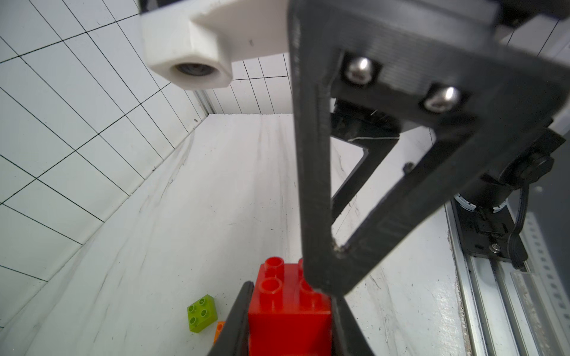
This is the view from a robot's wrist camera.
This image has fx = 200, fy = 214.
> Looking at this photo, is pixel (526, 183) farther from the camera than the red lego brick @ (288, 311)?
yes
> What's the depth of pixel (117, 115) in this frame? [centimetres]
approx. 50.5 cm
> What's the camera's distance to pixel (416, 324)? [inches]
approx. 9.5 in
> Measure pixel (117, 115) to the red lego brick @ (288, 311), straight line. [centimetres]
approx. 65.4 cm
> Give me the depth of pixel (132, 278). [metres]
approx. 0.347 m
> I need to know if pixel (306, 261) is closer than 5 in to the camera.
yes
